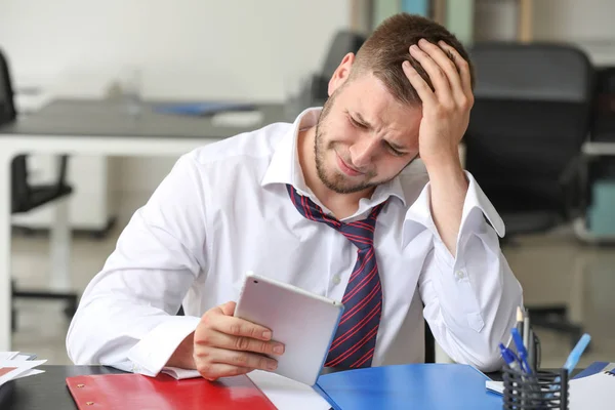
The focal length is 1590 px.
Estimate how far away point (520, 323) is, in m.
2.038
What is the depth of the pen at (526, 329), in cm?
203.0
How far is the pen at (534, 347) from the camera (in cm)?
202.7
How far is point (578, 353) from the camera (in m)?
2.073
